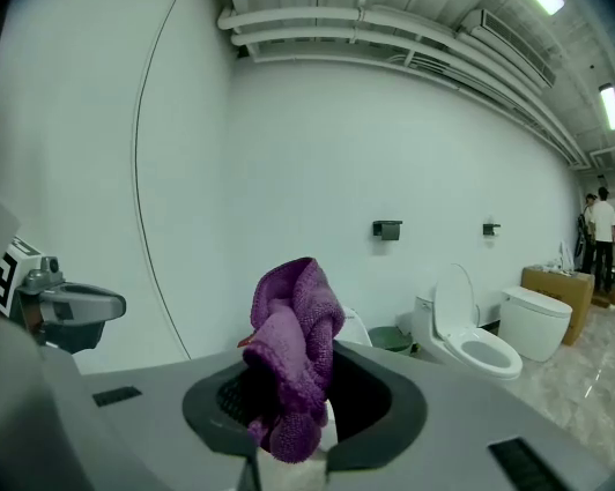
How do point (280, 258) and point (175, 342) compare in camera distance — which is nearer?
point (175, 342)

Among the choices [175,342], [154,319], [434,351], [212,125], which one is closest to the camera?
[154,319]

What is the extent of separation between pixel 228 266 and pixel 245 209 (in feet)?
1.383

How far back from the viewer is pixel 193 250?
0.793 m

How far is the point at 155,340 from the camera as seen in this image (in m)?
0.471

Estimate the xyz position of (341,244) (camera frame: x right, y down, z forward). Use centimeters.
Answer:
(23.9, -0.8, 120.5)

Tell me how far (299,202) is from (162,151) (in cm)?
84.4

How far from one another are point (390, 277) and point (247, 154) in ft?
4.542

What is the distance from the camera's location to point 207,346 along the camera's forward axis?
0.802m

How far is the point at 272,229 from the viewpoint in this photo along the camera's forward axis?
1189 millimetres

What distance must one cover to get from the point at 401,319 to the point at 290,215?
1184mm

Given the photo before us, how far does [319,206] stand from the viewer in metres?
1.187

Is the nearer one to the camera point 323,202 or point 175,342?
point 175,342

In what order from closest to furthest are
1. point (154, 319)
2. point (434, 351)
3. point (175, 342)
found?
point (154, 319) → point (175, 342) → point (434, 351)

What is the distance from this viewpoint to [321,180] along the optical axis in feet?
3.861

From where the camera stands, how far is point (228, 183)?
3.794ft

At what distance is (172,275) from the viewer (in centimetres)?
62.8

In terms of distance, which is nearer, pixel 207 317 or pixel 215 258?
pixel 207 317

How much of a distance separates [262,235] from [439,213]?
4.570 ft

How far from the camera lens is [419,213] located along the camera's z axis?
3.958ft

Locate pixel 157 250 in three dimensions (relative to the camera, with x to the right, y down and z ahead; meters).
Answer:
(-0.584, 0.014, 0.555)

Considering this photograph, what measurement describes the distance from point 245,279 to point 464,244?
1.833 m

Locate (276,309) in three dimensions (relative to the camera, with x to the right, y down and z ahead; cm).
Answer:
(-1.8, 3.7, 9.8)
